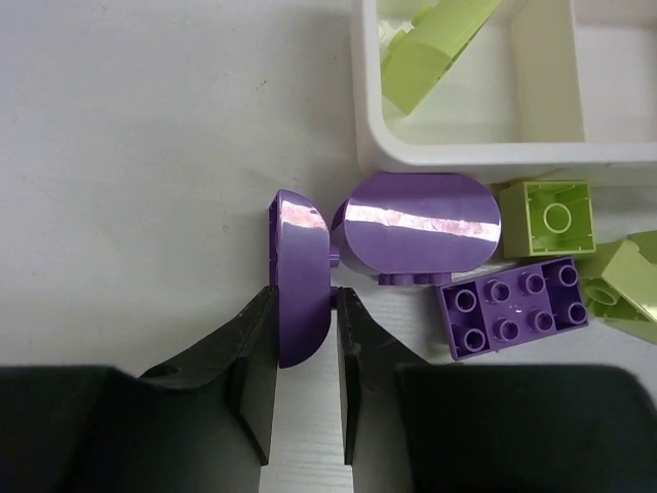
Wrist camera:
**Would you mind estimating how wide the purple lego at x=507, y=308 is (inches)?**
About 1.2 inches

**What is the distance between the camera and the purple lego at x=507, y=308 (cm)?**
About 16.8 centimetres

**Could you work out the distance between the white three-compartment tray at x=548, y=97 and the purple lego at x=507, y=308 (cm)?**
About 9.3 centimetres

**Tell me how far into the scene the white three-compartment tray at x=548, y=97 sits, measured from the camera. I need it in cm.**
About 17.1 centimetres

